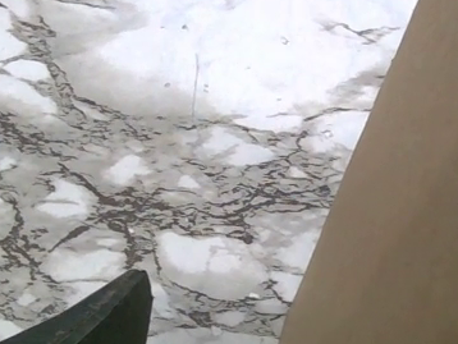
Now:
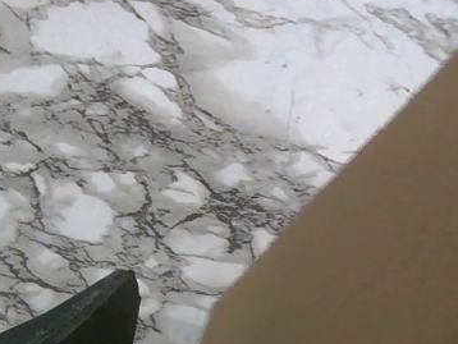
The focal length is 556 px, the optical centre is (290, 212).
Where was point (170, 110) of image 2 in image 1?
[42, 107]
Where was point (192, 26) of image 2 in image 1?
[65, 2]
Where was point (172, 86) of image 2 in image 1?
[43, 77]
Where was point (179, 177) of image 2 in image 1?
[58, 185]
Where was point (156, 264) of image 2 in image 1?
[33, 299]
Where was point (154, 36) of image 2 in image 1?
[18, 23]
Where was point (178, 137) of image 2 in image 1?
[54, 137]
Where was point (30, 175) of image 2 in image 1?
out of view
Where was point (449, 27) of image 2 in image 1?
out of view
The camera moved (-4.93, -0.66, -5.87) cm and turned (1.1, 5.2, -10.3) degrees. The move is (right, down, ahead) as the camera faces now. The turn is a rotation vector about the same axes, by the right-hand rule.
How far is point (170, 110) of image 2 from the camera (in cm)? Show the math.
Match in image 1: (42, 107)
Lens distortion: small
With the camera's turn undone = (42, 107) rotated by (-1.1, -5.2, 10.3) degrees = (4, 65)
Shift in x = 4 − 170 = -166 px
Pixels from centre = 4 − 290 = -286 px
Depth = (focal length × move right − pixels from centre × move ahead) ÷ shift = (556 × (-4.93) − (-286) × (-5.87)) ÷ (-166) = (-2741.08 − 1678.82) ÷ (-166) = -4419.9 ÷ (-166) = 26.6 cm
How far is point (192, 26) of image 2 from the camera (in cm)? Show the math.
Match in image 1: (65, 2)
Lens distortion: small
With the camera's turn undone = (65, 2) rotated by (-1.1, -5.2, 10.3) degrees = (49, -36)
Shift in x = 49 − 192 = -143 px
Pixels from centre = 49 − 290 = -241 px
Depth = (focal length × move right − pixels from centre × move ahead) ÷ shift = (556 × (-4.93) − (-241) × (-5.87)) ÷ (-143) = (-2741.08 − 1414.67) ÷ (-143) = -4155.75 ÷ (-143) = 29.1 cm
